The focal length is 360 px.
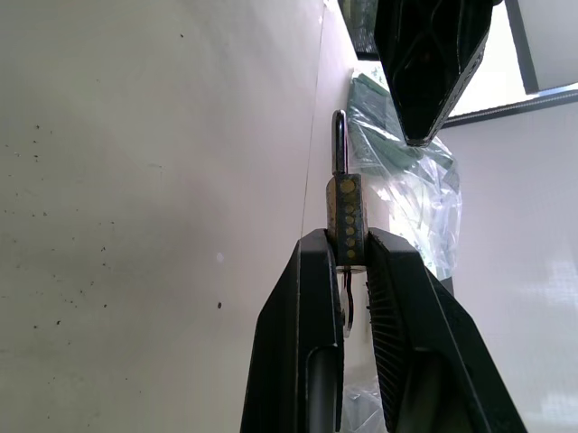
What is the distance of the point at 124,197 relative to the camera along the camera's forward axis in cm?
14.8

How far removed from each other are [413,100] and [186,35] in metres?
0.15

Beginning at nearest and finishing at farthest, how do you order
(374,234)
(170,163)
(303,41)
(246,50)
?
(374,234) < (170,163) < (246,50) < (303,41)

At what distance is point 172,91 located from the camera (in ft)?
0.61

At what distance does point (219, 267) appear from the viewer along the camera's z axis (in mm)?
198

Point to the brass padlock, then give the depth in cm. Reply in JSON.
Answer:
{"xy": [347, 221], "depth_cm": 9.6}

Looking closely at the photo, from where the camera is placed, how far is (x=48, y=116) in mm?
123

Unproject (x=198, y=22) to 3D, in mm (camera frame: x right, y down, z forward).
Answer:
(-53, -119, 216)

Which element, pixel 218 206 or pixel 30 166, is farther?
pixel 218 206

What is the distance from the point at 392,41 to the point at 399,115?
24 mm

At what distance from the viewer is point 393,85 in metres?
0.12

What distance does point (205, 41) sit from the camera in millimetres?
221

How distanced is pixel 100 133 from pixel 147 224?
0.04m

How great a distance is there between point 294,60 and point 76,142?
0.906 ft

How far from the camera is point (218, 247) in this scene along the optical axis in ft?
0.66

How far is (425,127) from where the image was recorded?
12.0 centimetres

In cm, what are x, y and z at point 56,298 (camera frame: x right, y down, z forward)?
(-7.5, 2.7, 11.7)

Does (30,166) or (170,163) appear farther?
(170,163)
